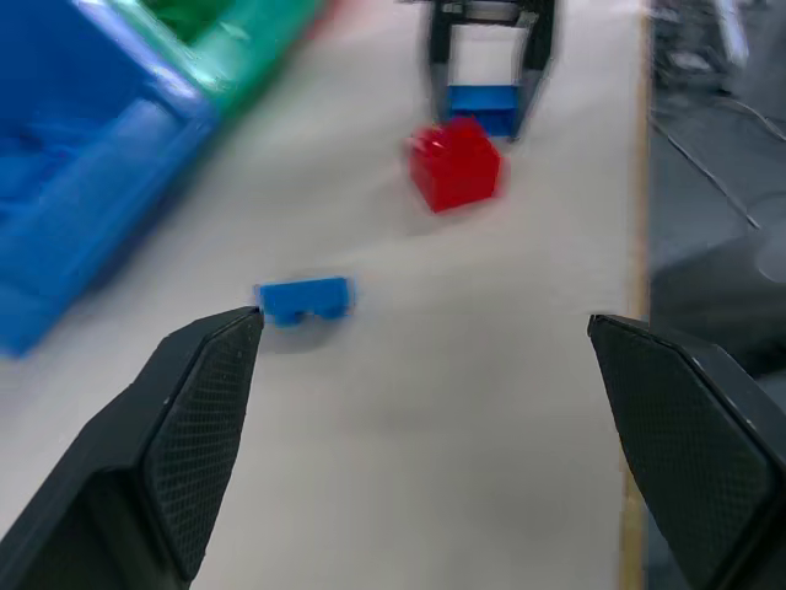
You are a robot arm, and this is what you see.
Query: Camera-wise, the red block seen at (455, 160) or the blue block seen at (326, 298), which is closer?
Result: the blue block
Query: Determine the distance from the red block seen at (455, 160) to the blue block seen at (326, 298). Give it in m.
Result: 0.083 m
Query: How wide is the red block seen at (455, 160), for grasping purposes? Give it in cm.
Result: 4.0 cm
